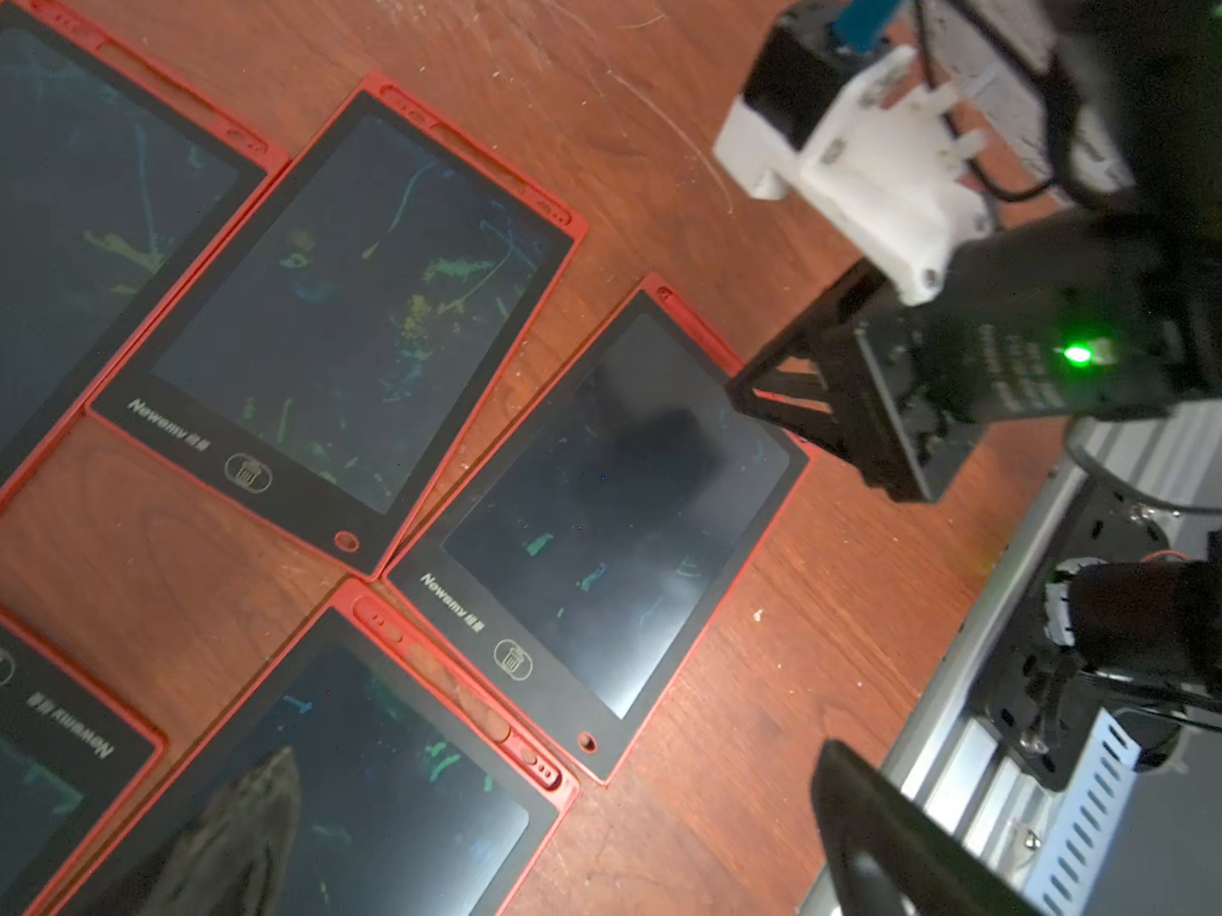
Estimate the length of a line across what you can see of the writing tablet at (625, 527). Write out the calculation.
Real size ~ 13.8 cm
Edge pixels: (513, 429), (715, 606)
Size in pixels = sqrt((715 - 513)**2 + (606 - 429)**2) = 269 px
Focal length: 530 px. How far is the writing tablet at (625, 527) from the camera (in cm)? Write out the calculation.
Depth = focal length * real size / size in pixels = 530 * 13.8 / 269 = 27.2 cm
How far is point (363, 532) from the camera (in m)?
0.246
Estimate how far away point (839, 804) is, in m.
0.086
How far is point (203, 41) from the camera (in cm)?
27.2
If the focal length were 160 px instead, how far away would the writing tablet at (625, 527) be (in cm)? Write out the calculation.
Depth = focal length * real size / size in pixels = 160 * 13.8 / 269 = 8.2 cm
